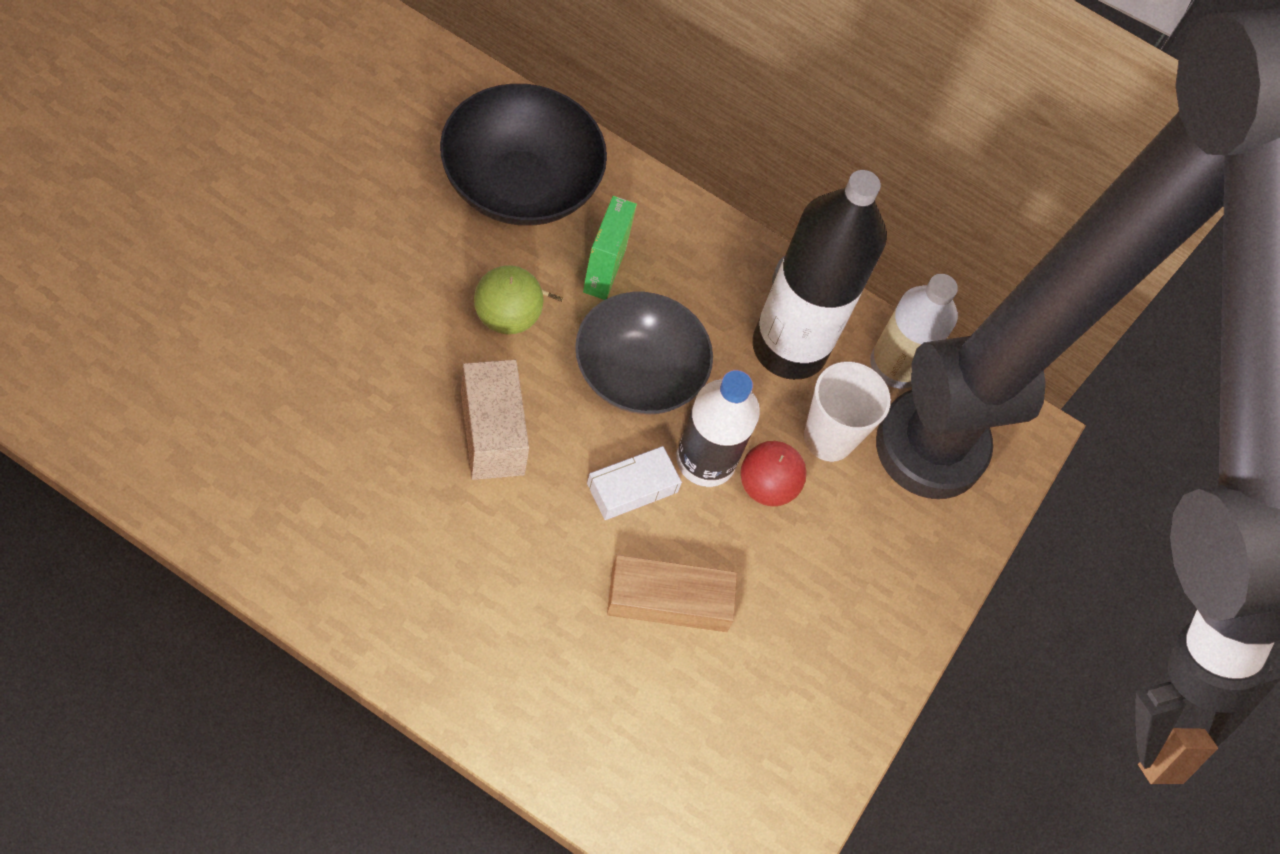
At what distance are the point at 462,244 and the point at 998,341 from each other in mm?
625

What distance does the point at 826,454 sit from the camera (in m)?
1.655

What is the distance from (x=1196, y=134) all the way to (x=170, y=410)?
1.033m

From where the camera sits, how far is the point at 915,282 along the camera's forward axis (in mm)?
2258

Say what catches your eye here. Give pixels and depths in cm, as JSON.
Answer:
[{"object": "box", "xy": [634, 483], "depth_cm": 159.7}]

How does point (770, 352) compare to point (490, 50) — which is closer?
point (770, 352)

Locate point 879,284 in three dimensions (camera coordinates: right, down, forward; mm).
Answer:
(358, -213, 2310)

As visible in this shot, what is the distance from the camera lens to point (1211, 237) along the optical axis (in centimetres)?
283.9

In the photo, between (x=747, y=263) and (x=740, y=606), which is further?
(x=747, y=263)

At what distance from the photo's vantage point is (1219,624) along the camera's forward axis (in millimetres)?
1123

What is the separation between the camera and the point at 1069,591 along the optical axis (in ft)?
8.123

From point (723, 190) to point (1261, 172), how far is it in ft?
4.513

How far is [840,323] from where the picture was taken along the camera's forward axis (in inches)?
63.67

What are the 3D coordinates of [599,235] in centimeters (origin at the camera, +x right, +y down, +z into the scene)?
(-4.3, -20.4, 164.8)

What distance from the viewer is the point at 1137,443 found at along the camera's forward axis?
8.590ft

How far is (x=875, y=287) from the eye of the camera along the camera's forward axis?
2320 millimetres

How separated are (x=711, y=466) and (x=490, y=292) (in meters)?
0.298

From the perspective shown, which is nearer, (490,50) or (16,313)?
(16,313)
